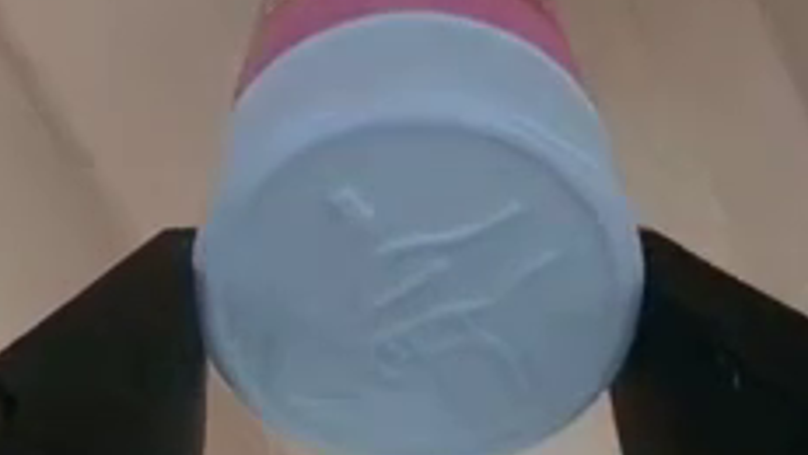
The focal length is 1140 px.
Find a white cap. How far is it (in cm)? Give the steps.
Position in the image: (414, 250)
Endpoints: (201, 241), (634, 241)
Apparent span = 634 - 201 = 433 px
Physical span: about 3.4 cm
Distance from the camera = focal length * physical span / apparent span = 1140 * 3.4 / 433 = 9.0 cm
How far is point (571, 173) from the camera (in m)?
0.09
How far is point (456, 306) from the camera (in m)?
0.09
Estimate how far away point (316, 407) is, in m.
0.09
